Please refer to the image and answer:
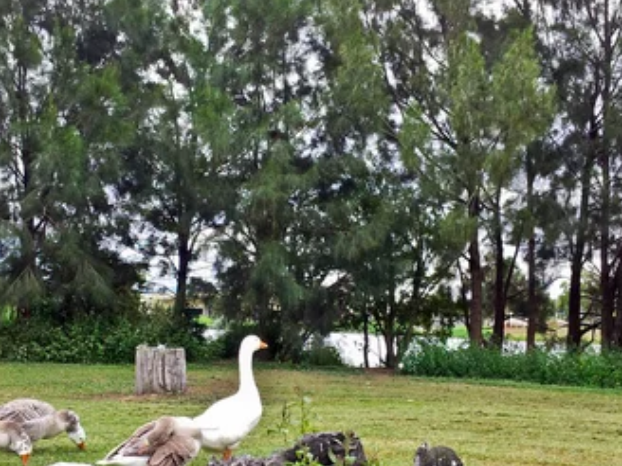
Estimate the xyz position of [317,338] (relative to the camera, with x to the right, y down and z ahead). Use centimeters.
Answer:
(13, 219, 1984)

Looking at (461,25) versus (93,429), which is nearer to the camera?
(93,429)

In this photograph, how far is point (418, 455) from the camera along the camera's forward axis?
17.5 feet

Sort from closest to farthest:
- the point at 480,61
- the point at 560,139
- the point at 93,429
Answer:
the point at 93,429, the point at 480,61, the point at 560,139

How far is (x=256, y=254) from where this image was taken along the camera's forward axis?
19.0 meters

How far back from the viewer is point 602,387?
664 inches

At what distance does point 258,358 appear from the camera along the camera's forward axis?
2019 cm

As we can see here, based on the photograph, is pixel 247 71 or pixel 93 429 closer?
pixel 93 429

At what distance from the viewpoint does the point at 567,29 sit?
20.8 meters

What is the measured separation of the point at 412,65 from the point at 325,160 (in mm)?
2783

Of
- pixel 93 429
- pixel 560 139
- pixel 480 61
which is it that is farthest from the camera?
pixel 560 139

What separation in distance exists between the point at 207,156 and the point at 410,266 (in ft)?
16.1

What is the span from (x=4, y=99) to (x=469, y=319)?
36.5 feet

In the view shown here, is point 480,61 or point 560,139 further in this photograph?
point 560,139

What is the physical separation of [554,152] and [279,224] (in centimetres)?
625

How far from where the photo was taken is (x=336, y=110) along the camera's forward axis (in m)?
19.5

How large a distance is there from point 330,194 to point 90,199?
4942mm

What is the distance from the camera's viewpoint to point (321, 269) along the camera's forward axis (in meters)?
19.5

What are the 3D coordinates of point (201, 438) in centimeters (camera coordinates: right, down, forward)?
(-72, 135, 623)

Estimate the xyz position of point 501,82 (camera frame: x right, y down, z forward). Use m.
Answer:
(3.38, -2.68, 17.34)

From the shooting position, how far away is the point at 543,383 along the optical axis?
17.4 m

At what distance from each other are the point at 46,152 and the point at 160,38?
4099mm

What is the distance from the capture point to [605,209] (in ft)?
68.0
